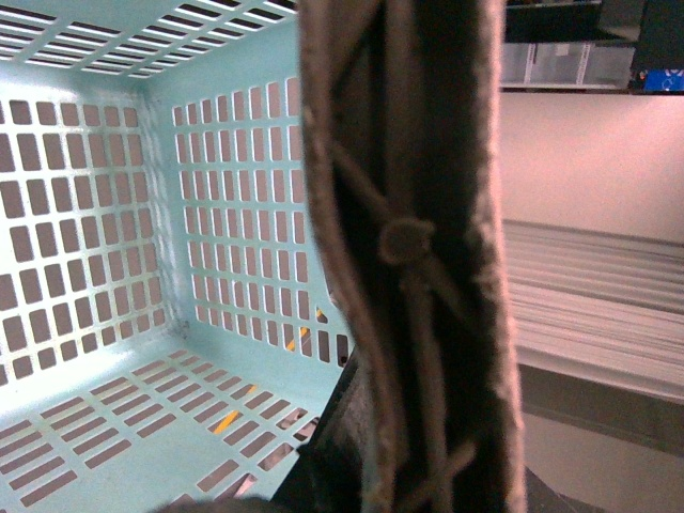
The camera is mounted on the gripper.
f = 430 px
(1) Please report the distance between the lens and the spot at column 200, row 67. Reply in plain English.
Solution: It's about 26.8 centimeters away.
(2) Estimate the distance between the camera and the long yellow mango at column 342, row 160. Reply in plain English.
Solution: I don't see a long yellow mango.
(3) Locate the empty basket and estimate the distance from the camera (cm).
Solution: column 108, row 215, 30.1 centimeters
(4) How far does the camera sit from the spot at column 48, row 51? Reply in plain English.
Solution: Looks like 22.6 centimeters.
